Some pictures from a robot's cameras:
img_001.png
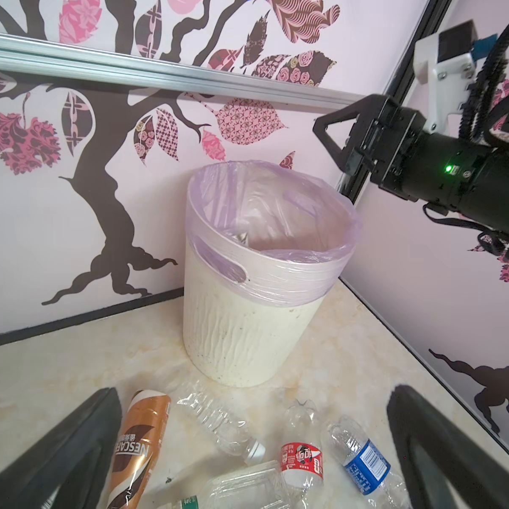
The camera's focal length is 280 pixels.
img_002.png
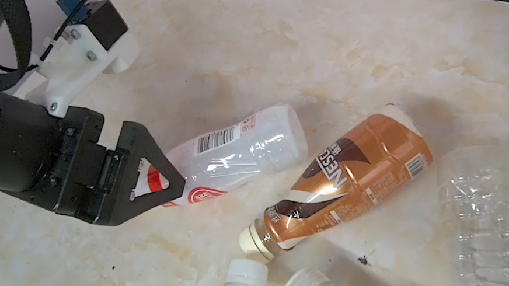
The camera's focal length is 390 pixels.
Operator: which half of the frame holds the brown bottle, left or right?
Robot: right
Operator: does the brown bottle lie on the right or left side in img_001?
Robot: left
